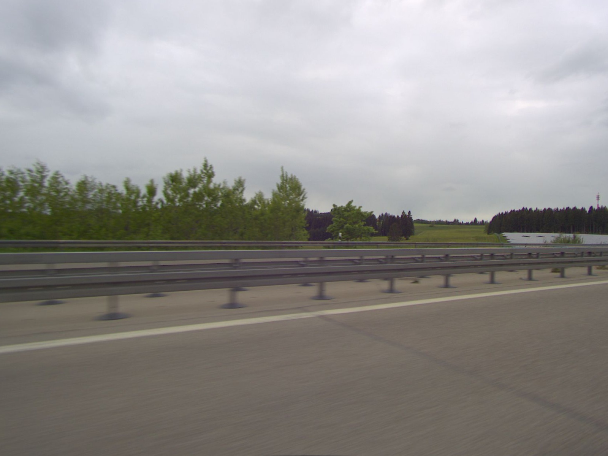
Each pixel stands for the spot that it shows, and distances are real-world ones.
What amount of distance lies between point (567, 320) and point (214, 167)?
25.3 metres

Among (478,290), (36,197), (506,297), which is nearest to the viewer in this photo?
(506,297)

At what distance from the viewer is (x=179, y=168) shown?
87.1ft

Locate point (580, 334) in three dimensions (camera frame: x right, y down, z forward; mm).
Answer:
(4047, 1500, 5397)

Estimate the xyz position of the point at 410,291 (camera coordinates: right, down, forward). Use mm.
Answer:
(2548, 1457, 8923)

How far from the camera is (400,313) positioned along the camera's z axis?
21.7 ft

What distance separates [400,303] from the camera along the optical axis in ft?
24.5

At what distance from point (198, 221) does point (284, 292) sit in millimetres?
21834

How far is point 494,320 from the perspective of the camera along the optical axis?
622cm

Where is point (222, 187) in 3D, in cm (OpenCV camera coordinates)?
(-625, -300, 2894)

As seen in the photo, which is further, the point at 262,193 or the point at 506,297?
the point at 262,193

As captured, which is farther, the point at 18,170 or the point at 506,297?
the point at 18,170

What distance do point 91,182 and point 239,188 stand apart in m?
9.76

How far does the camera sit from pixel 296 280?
289 inches

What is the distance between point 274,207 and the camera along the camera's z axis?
29699 millimetres

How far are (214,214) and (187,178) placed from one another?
121 inches

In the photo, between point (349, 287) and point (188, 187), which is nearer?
point (349, 287)

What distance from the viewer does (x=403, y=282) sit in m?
11.0

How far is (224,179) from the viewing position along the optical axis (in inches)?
1085

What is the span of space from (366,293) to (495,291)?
10.8ft

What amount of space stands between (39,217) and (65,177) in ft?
8.91

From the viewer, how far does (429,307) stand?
23.2 ft

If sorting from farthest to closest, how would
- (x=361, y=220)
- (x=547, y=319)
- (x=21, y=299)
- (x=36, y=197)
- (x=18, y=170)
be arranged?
(x=361, y=220) → (x=36, y=197) → (x=18, y=170) → (x=547, y=319) → (x=21, y=299)
